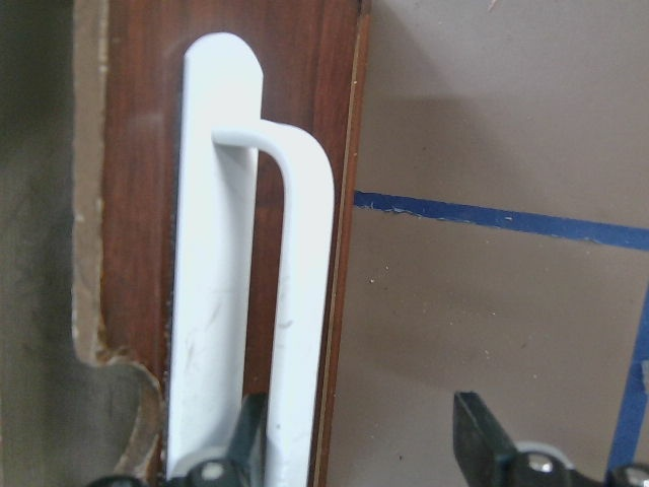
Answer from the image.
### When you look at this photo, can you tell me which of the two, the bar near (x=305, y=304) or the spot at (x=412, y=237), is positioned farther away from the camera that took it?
the spot at (x=412, y=237)

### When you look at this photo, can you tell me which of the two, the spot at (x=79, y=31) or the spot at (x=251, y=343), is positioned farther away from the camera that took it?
the spot at (x=251, y=343)

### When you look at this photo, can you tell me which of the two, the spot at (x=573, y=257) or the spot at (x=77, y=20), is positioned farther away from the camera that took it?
the spot at (x=573, y=257)

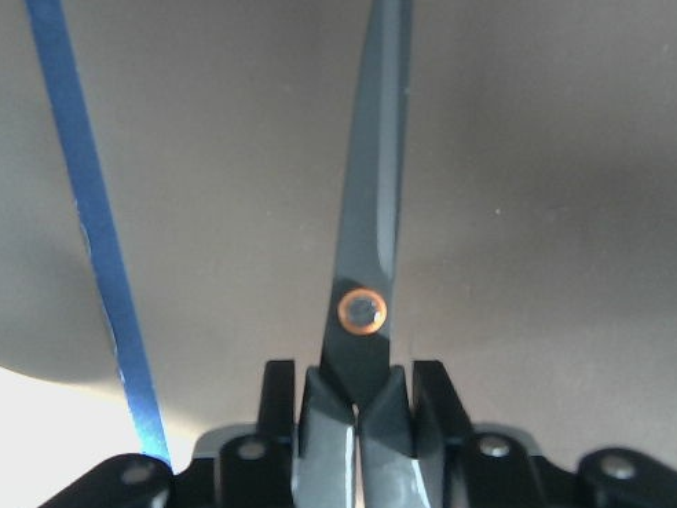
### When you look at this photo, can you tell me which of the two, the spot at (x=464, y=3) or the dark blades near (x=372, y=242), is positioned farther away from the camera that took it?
the spot at (x=464, y=3)

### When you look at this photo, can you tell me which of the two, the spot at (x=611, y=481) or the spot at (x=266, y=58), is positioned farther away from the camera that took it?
the spot at (x=266, y=58)

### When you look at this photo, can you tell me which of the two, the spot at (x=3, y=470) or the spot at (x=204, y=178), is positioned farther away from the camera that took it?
the spot at (x=3, y=470)

